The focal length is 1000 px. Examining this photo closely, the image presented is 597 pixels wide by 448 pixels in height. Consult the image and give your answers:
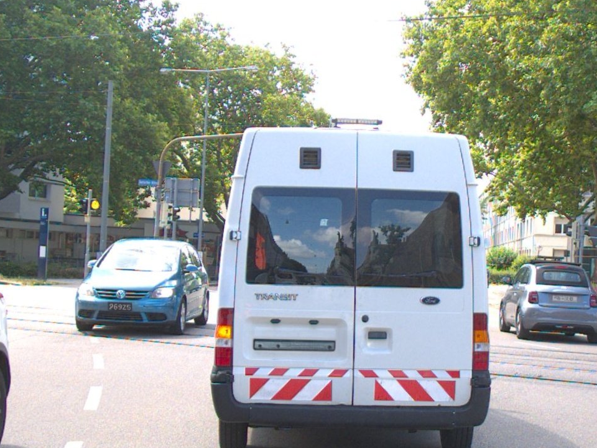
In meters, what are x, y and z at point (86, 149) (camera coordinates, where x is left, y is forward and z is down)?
(10.62, 51.75, -3.55)

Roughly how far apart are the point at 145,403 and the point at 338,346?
11.7ft

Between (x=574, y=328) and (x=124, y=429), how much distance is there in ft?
41.8

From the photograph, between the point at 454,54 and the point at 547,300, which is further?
the point at 454,54

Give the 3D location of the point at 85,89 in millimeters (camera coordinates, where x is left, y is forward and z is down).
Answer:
(12588, 61078, -7618)

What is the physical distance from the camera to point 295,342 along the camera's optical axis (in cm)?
678

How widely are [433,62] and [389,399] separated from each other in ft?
102

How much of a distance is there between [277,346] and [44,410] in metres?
3.49

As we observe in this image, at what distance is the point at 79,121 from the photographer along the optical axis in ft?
166

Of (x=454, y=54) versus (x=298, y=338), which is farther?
(x=454, y=54)

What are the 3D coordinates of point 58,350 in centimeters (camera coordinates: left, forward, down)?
(331, 1419, 167)

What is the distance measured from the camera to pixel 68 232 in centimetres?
8163

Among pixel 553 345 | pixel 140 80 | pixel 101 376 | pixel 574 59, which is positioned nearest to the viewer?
pixel 101 376

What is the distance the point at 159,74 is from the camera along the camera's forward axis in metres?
56.7

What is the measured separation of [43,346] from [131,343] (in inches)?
53.7

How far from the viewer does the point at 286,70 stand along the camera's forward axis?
7951 cm

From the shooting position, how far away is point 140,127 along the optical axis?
174ft

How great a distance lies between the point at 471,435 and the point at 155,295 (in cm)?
1030

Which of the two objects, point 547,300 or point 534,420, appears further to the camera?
point 547,300

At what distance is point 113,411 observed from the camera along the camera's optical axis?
9295 mm

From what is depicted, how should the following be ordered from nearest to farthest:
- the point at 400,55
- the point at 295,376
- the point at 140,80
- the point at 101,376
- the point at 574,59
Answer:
1. the point at 295,376
2. the point at 101,376
3. the point at 574,59
4. the point at 400,55
5. the point at 140,80

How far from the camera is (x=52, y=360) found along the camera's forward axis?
42.4 ft

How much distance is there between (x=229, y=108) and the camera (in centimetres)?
7441
